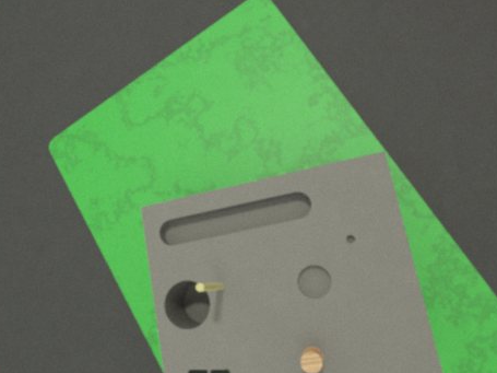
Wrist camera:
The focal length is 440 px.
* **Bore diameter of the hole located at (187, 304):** 4 cm
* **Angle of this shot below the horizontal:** 74°
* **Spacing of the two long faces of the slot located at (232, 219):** 2 cm
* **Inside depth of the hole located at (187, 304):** 5 cm
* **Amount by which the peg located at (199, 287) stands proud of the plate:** 6 cm
